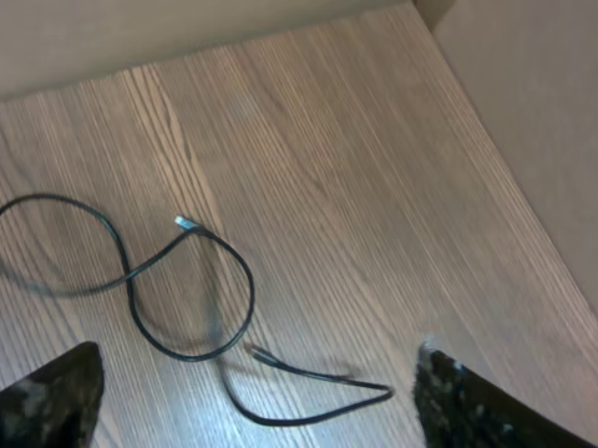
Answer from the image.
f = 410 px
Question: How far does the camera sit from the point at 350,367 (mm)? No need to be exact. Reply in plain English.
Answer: About 418 mm.

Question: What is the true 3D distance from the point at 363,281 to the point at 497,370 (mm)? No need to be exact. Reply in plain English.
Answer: Looks like 181 mm.

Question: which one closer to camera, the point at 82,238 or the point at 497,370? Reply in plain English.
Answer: The closer one is the point at 82,238.

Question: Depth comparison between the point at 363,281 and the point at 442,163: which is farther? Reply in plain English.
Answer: The point at 442,163 is further.

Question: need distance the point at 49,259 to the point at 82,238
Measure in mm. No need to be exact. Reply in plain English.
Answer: Estimated: 35 mm.

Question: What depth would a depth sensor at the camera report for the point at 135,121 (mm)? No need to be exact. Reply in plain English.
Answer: The depth is 424 mm.

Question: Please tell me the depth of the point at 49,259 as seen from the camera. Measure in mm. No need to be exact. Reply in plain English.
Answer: That's 362 mm.

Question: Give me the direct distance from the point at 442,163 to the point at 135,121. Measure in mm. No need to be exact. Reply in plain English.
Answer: Looks like 372 mm.

